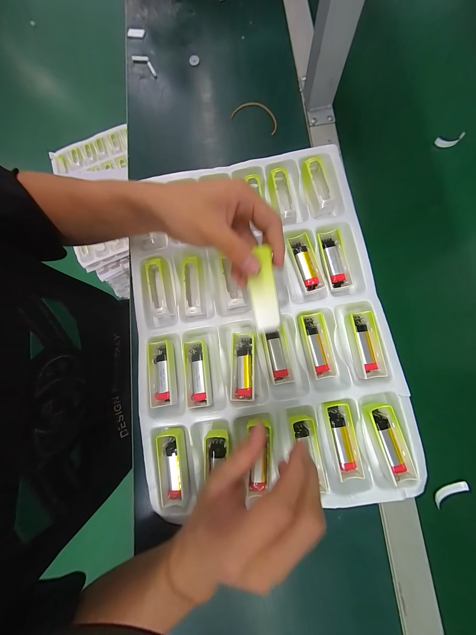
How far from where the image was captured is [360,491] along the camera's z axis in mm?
238

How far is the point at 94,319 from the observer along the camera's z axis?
288 millimetres

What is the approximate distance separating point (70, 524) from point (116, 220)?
1.101 ft

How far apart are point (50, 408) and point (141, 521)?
0.183 m

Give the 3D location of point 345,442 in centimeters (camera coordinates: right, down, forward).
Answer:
(12.4, 14.4, 24.7)

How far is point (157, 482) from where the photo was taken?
0.252m

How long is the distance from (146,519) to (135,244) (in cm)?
35.4

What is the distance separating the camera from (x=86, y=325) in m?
0.271

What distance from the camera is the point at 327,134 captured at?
0.345 m

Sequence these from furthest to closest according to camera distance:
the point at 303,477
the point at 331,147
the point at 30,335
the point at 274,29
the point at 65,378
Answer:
the point at 274,29 → the point at 331,147 → the point at 65,378 → the point at 30,335 → the point at 303,477

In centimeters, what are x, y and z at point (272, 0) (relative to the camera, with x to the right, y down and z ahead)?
(6.3, -57.5, 38.9)

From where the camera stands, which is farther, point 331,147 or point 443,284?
point 443,284

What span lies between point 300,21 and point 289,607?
960 millimetres

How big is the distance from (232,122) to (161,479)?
53.7 centimetres

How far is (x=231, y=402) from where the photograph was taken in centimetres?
25.3

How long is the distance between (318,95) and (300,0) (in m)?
0.283

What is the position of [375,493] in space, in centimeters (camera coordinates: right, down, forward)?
(15.1, 19.4, 23.6)

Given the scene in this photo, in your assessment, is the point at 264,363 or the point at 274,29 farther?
the point at 274,29

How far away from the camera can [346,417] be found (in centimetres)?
25.1

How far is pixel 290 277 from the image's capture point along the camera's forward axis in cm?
30.3

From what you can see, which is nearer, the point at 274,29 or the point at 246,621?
the point at 246,621

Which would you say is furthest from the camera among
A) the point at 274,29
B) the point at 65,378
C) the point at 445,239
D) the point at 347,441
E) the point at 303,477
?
the point at 445,239

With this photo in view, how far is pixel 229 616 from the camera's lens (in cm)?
26.4
